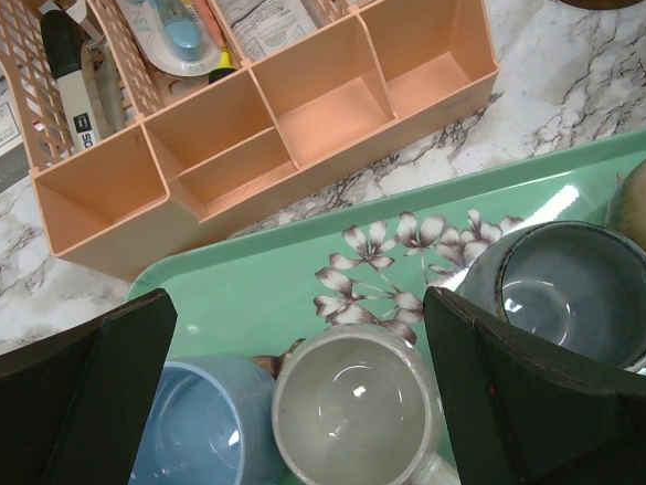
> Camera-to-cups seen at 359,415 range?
284mm
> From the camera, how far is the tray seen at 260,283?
327mm
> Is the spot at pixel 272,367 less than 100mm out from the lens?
no
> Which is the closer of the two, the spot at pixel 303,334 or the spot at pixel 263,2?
the spot at pixel 303,334
